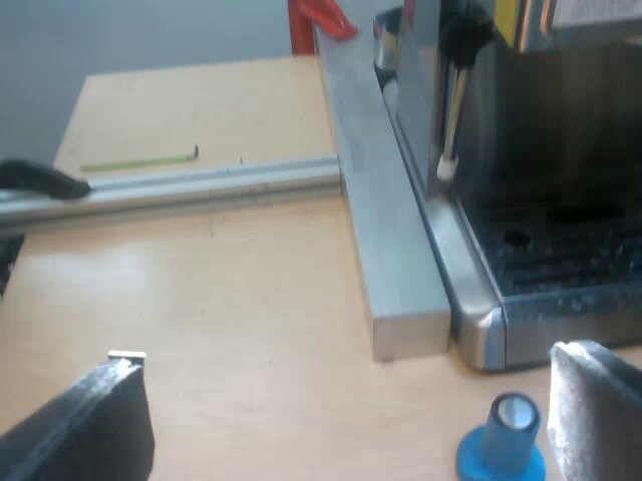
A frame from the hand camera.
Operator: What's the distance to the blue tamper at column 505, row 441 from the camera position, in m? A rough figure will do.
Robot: 0.32
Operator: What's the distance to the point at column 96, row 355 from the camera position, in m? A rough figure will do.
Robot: 0.44
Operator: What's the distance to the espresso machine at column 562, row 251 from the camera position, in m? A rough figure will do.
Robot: 0.41
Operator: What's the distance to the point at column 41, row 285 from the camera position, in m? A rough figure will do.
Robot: 0.49
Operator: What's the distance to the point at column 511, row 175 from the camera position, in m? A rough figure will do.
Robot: 0.46
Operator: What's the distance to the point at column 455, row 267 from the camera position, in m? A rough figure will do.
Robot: 0.41
